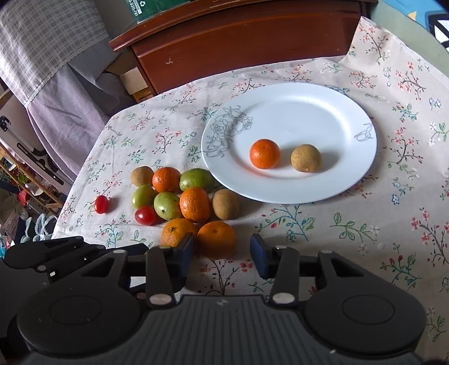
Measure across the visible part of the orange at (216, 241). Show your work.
Physical size ~ 3.0 cm
Endpoints: (216, 221), (216, 259)
Size in the image = 259 - 221 = 38 px
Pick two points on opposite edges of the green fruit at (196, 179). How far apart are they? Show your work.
Physical size ~ 3.4 cm
Endpoints: (180, 180), (213, 178)
Size in the image = sqrt((213 - 180)**2 + (180 - 178)**2) = 33 px
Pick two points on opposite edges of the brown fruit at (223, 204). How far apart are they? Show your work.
Physical size ~ 2.4 cm
Endpoints: (212, 204), (239, 204)
Size in the image = 239 - 212 = 27 px
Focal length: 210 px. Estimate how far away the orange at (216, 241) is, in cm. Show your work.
Depth = focal length * physical size / size in the image = 210 * 3.0 / 38 = 16.6 cm
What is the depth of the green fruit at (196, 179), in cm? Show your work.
Depth = focal length * physical size / size in the image = 210 * 3.4 / 33 = 21.6 cm
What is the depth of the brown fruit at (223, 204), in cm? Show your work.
Depth = focal length * physical size / size in the image = 210 * 2.4 / 27 = 18.7 cm
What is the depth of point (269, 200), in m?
0.173
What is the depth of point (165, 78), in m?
0.368
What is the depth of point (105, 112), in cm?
51.8
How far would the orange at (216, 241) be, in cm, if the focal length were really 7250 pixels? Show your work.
Depth = focal length * physical size / size in the image = 7250 * 3.0 / 38 = 572.4 cm
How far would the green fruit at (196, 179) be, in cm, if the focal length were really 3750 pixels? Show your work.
Depth = focal length * physical size / size in the image = 3750 * 3.4 / 33 = 386.4 cm
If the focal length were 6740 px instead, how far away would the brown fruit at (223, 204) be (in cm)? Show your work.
Depth = focal length * physical size / size in the image = 6740 * 2.4 / 27 = 599.1 cm
